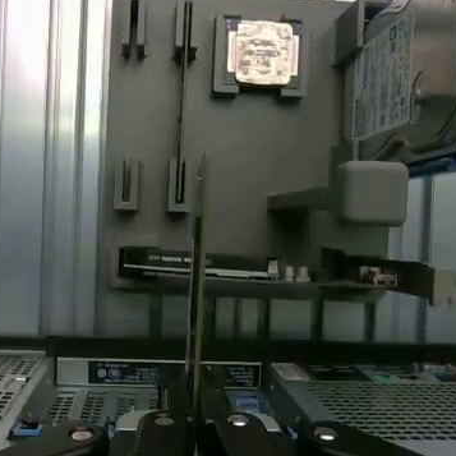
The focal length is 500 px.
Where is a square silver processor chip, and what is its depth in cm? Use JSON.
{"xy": [265, 50], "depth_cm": 34.6}
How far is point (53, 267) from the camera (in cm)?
36.2
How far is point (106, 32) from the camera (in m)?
0.362
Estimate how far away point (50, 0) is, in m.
0.361
